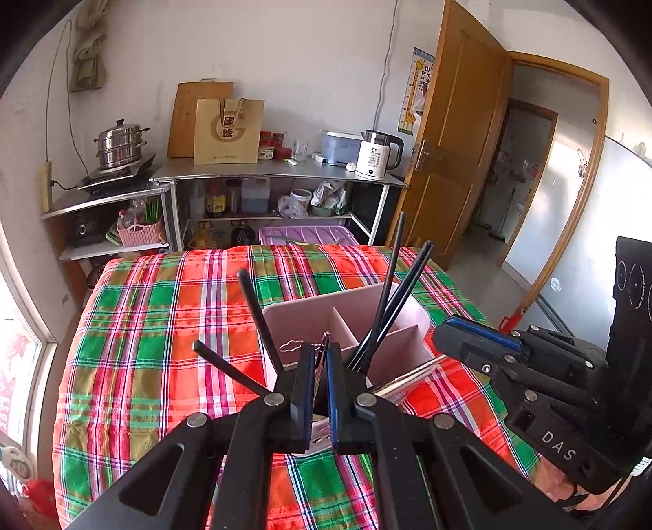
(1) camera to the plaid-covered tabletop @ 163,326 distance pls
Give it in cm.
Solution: Its depth is about 31.0 cm.
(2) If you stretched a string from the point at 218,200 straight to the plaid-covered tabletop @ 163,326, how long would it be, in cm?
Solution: Roughly 109.1 cm.
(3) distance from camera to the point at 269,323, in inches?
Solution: 8.0 in from the camera.
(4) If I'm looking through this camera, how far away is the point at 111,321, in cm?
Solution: Somewhere near 28.5 cm.
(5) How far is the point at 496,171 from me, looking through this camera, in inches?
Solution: 99.5 in, roughly.
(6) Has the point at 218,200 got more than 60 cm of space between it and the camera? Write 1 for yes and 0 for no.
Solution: 1
